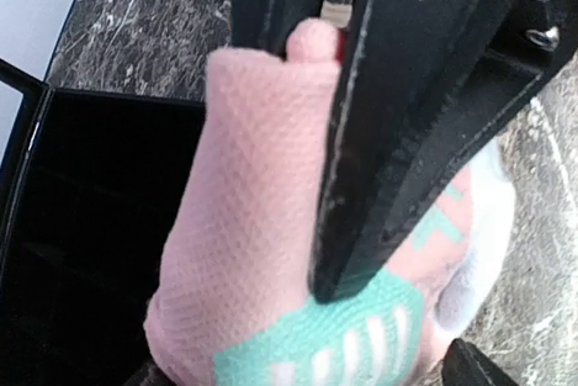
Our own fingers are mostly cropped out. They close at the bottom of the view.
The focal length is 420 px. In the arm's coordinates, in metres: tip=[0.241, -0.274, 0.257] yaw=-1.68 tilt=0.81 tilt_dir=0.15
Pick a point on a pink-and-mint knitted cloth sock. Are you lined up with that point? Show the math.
Pink-and-mint knitted cloth sock: pixel (270, 365)
Where the gripper would land if it went straight down: (318, 370)
Gap right in the image ≈ -0.001 m
Gap up in the image ≈ 0.006 m
Image right, in the arm's axes = (cos(yaw), sin(yaw)) = (cos(-1.68), sin(-1.68)) = (-0.109, -0.994)
Image up, in the arm's axes = (-sin(yaw), cos(yaw)) = (0.994, -0.109)
Move = gap right × image right + gap up × image up = -0.001 × (-0.109, -0.994) + 0.006 × (0.994, -0.109) = (0.006, 0.000) m
Goal = tip + move = (0.241, -0.274) + (0.006, 0.000) = (0.247, -0.274) m
Length of the move = √(0.006² + 0.000²) = 0.006 m
Lined up (within 0.02 m)? 0.006 < 0.02, so yes
